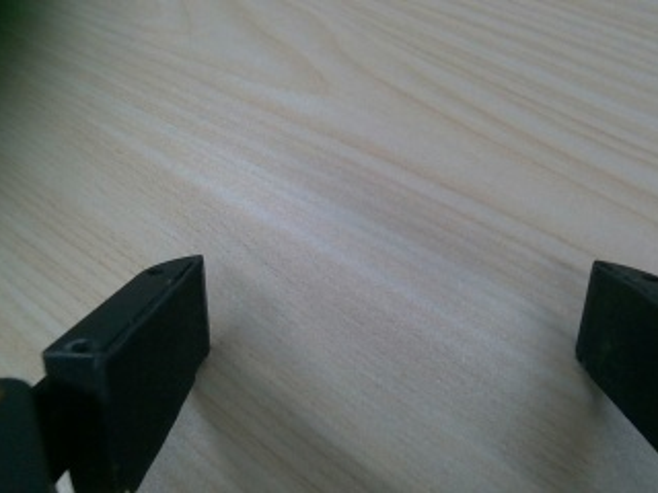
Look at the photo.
the spot at pixel (476, 105) camera range ... 13.6 cm
Distance (the spot at pixel (348, 278), the spot at pixel (381, 44)) ... 8.7 cm
the spot at pixel (128, 181) z-depth ... 12.6 cm
the spot at pixel (171, 114) z-depth ... 13.7 cm
